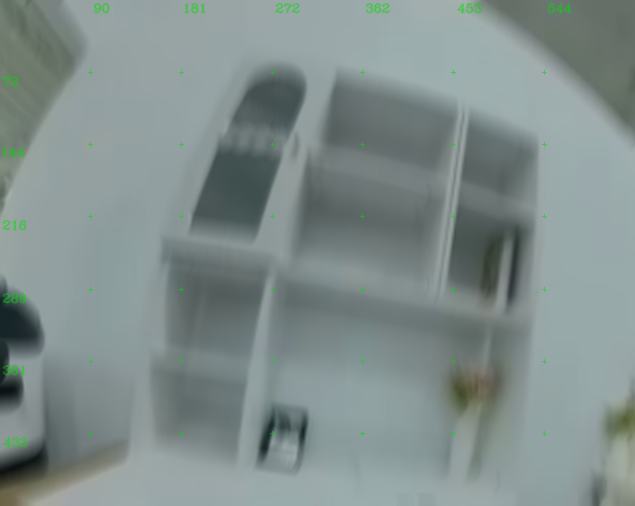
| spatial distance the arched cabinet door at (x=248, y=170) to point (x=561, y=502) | 1.59 m |
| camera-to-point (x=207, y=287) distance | 1.03 m |
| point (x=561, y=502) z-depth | 0.68 m |
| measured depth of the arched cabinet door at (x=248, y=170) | 0.87 m |
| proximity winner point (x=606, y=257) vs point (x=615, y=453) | point (x=615, y=453) |
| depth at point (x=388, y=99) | 1.02 m |
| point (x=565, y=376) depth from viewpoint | 0.86 m |
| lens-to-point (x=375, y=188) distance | 0.96 m |
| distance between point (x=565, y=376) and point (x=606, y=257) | 0.61 m |
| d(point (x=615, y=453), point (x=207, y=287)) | 1.66 m |
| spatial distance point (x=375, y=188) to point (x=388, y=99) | 0.32 m |
